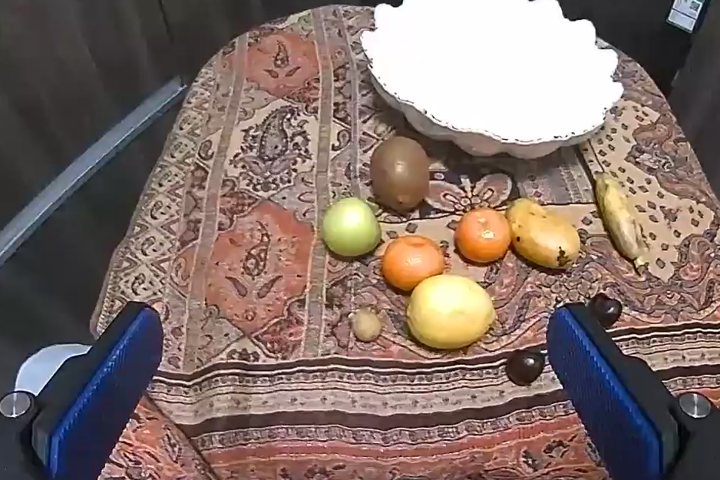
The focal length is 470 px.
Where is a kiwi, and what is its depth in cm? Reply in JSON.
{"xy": [400, 160], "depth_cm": 39.8}
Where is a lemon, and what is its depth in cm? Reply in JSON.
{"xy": [451, 309], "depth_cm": 30.8}
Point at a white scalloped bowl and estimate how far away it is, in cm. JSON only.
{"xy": [553, 95], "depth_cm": 50.7}
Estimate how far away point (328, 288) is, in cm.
37.1
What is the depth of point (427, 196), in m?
0.43
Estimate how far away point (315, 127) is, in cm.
49.5
